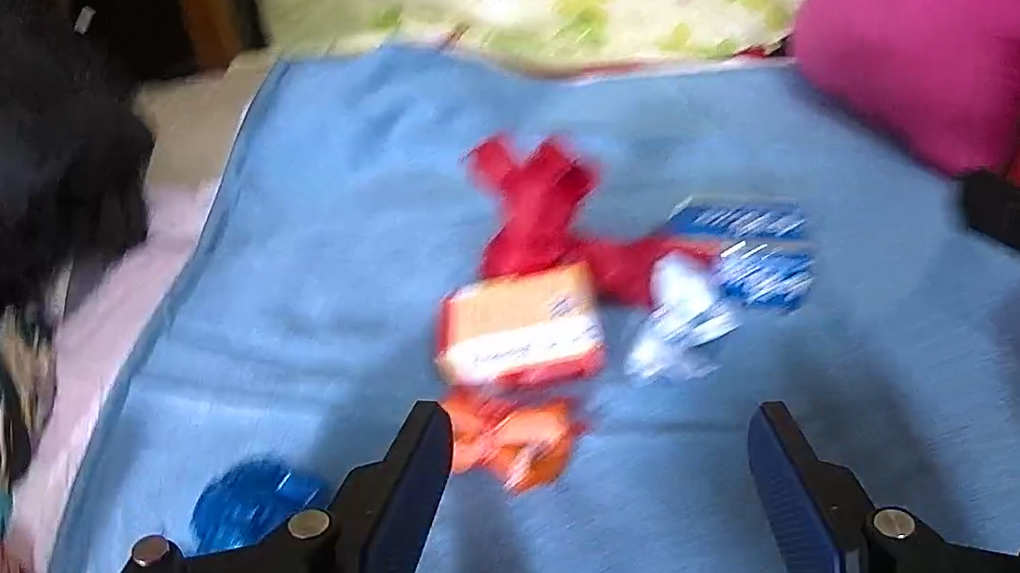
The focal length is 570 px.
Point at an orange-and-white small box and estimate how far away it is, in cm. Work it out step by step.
Pixel: (528, 330)
Endpoints: (437, 345), (599, 317)
Size in the image = √((599 - 437)² + (345 - 317)²) = 164 px
Physical size ≈ 8.8 cm
Distance = focal length × physical size / size in the image = 570 × 8.8 / 164 = 30.6 cm
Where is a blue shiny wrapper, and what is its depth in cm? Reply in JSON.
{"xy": [260, 493], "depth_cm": 19.4}
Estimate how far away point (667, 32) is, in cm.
78.5
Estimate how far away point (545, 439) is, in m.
0.272
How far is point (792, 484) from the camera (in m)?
0.092
